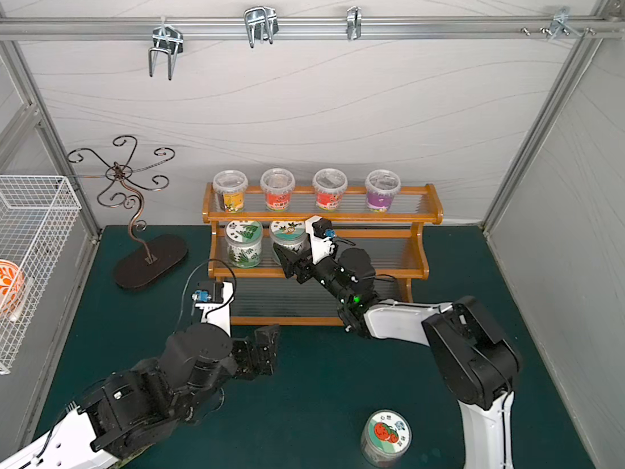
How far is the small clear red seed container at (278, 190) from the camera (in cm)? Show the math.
Edges: (278, 168), (278, 212)
Real size: about 9.0 cm
Size in the image = 212 - 168 = 44 px
Focal length: about 420 px
Depth = focal length * real size / size in the image = 420 * 9.0 / 44 = 85.9 cm
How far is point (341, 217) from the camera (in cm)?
86.6
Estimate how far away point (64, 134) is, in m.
1.023
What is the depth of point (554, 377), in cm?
99.3
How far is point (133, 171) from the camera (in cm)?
91.0
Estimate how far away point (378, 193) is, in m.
0.828
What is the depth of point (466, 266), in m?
1.177
